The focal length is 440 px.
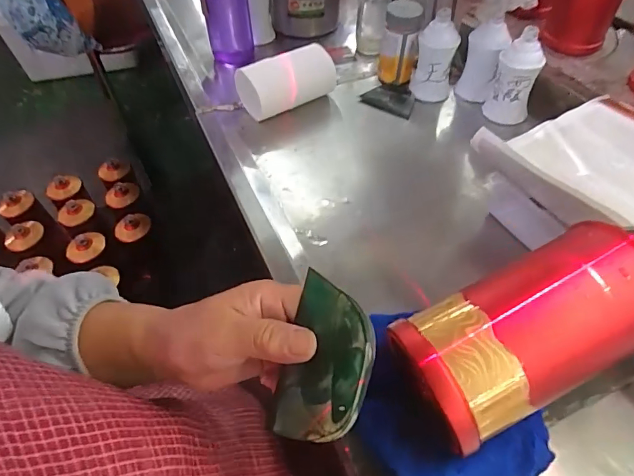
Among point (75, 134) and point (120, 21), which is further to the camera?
point (75, 134)

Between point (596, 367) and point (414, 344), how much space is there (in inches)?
4.72

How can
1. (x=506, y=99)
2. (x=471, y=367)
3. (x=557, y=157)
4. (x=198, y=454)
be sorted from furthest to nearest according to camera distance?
1. (x=506, y=99)
2. (x=557, y=157)
3. (x=198, y=454)
4. (x=471, y=367)

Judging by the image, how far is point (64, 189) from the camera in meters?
1.130

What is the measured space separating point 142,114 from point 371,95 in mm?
1478

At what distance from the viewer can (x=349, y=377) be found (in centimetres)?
23.8

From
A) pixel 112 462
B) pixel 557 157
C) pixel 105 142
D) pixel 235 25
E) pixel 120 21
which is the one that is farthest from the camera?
pixel 105 142

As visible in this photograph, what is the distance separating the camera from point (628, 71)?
0.625m

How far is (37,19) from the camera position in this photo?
46.01 inches

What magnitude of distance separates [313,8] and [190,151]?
48.23 inches

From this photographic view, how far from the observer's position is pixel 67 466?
201mm

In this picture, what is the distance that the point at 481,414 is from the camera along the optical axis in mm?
274

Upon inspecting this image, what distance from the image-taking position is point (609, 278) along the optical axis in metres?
0.268

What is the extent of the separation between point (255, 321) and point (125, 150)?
1.848 m

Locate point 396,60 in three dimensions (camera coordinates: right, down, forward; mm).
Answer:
(119, -266, 650)

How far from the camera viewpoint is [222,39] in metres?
0.702

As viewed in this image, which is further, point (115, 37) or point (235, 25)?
point (115, 37)

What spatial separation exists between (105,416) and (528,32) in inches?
23.70

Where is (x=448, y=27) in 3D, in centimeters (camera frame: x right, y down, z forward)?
(17.8, -28.5, 58.6)

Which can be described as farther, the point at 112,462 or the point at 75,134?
the point at 75,134

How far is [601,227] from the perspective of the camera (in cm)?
29.4

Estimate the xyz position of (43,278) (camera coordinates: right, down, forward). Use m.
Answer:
(-0.216, 0.032, 0.347)

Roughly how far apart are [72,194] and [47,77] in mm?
1230
